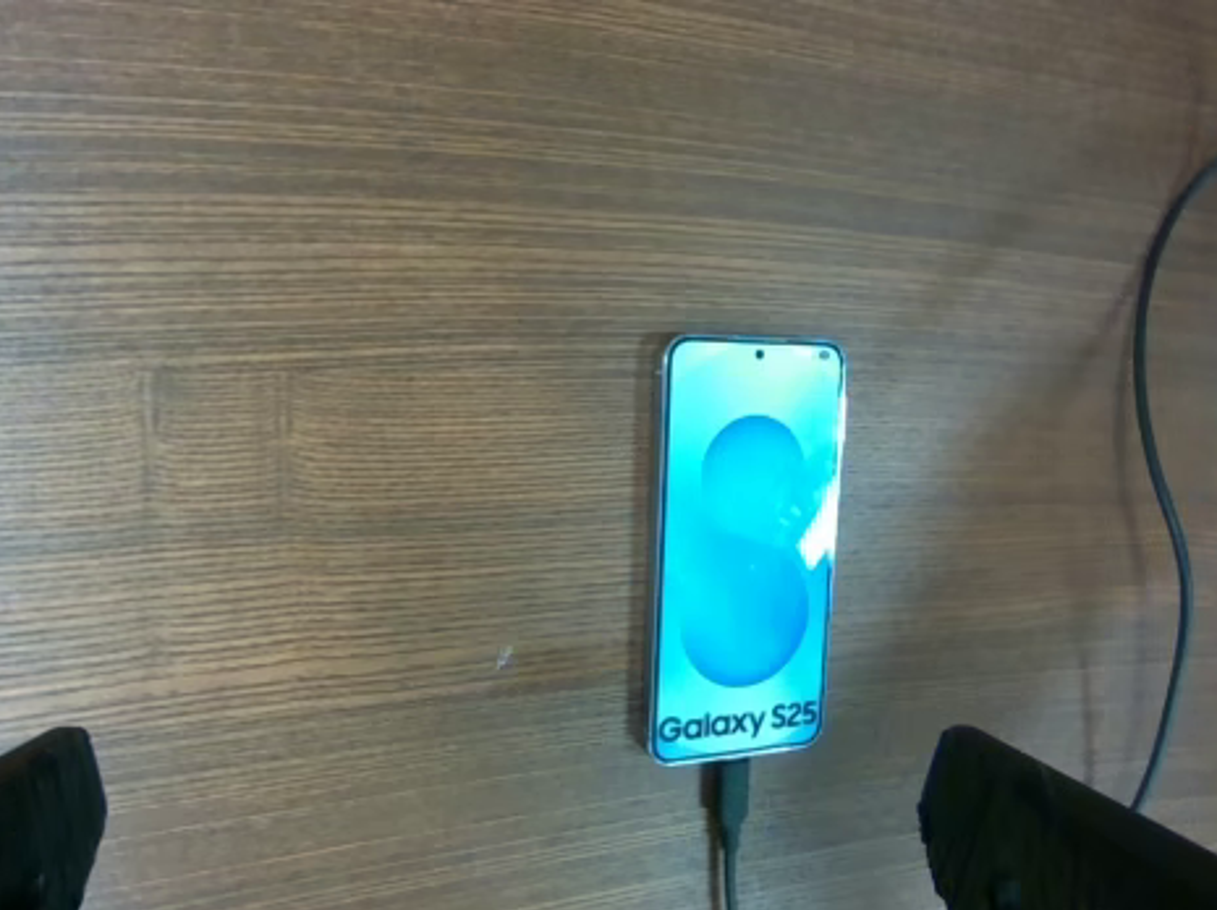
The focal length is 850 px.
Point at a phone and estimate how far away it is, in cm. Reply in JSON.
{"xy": [747, 448], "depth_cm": 28.9}
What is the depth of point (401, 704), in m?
0.268
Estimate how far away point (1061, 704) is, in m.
0.363
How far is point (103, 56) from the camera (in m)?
0.224
